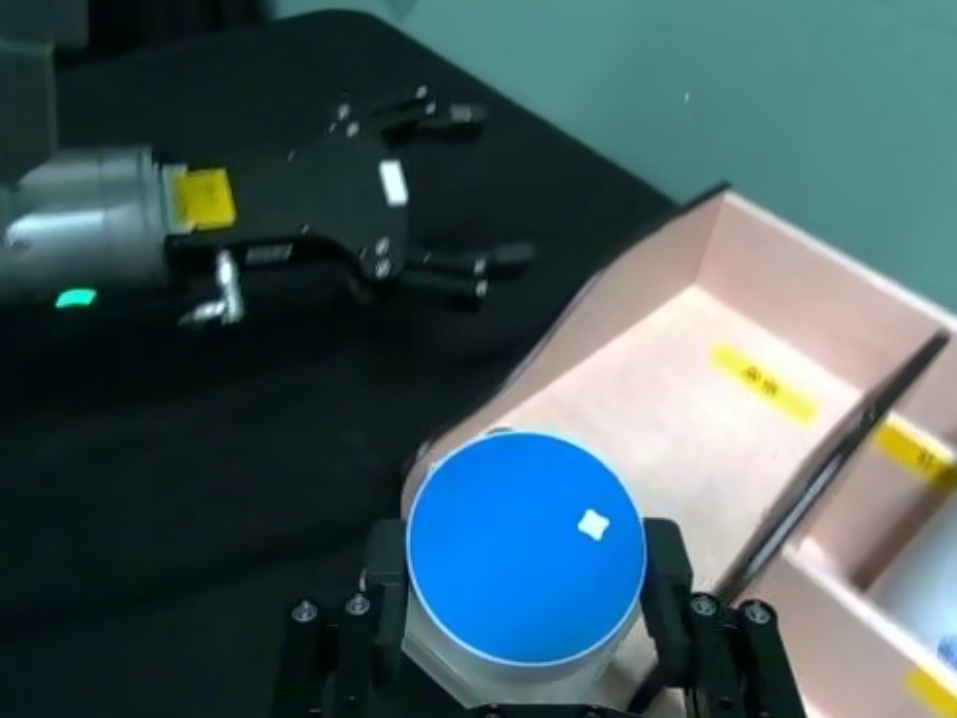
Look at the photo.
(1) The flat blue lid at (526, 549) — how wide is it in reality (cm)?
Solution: about 4.6 cm
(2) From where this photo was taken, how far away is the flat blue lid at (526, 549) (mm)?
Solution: about 149 mm
